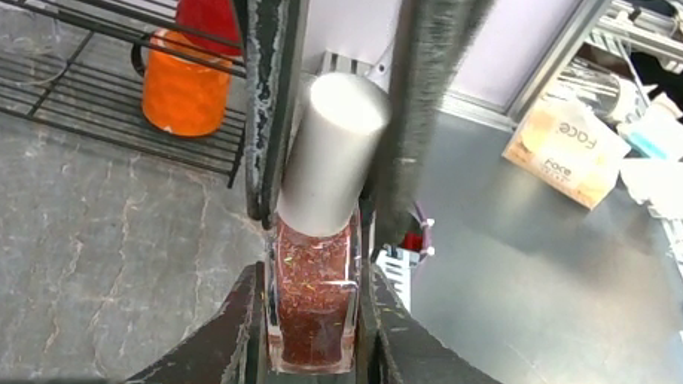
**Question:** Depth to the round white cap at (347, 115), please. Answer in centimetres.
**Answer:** 10.4 cm

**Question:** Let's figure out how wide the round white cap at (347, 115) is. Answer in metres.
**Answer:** 0.015 m

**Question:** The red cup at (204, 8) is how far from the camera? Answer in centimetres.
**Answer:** 50.1 cm

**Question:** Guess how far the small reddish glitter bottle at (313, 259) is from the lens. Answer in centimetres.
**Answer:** 12.1 cm

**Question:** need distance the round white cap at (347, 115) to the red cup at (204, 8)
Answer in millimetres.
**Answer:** 438 mm

